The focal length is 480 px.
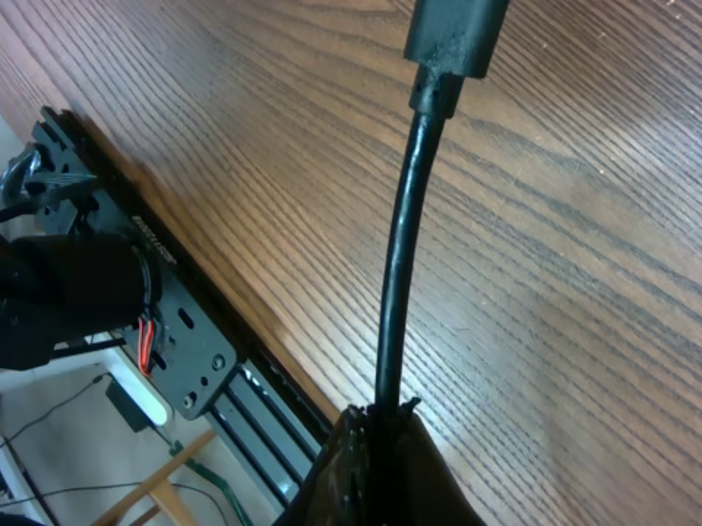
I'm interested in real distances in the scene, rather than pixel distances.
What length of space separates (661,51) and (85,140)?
1.225 feet

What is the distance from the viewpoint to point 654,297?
197 mm

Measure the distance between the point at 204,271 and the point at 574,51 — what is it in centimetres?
25.7

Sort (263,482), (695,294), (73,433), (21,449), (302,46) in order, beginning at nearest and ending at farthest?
(695,294) < (302,46) < (263,482) < (73,433) < (21,449)

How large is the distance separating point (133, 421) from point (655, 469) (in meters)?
1.861

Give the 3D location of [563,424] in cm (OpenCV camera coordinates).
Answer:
(10.4, 7.9, 22.2)

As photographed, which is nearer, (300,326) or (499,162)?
(499,162)

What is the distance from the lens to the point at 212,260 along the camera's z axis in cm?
32.6

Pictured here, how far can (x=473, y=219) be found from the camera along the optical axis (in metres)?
0.235

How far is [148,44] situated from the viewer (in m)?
0.336

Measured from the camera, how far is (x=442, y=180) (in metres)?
0.241

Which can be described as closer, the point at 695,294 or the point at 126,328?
the point at 695,294

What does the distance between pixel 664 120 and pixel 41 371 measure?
196.7 centimetres

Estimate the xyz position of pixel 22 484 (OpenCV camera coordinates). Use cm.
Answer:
(-143.9, 97.8, 221.4)

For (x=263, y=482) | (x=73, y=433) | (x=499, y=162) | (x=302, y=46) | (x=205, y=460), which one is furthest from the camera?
(x=73, y=433)

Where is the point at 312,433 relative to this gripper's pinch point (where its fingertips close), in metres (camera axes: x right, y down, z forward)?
(-0.030, 0.065, 0.186)

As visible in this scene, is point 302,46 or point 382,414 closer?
point 382,414

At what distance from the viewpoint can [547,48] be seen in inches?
8.24

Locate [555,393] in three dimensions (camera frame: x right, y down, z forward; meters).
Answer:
(0.099, 0.064, 0.223)

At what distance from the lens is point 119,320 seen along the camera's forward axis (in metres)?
0.297

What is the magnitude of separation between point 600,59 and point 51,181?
33.8 cm

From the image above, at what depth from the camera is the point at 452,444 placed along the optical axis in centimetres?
25.3

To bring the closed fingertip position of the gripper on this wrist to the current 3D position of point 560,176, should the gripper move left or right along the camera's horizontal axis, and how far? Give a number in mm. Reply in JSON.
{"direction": "right", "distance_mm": 89}

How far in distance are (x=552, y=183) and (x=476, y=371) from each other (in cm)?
10.2

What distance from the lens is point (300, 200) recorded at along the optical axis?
0.938ft

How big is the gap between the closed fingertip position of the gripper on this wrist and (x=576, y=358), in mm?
157

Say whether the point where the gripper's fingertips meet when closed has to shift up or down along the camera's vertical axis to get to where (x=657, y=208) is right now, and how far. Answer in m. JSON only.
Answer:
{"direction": "up", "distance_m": 0.058}
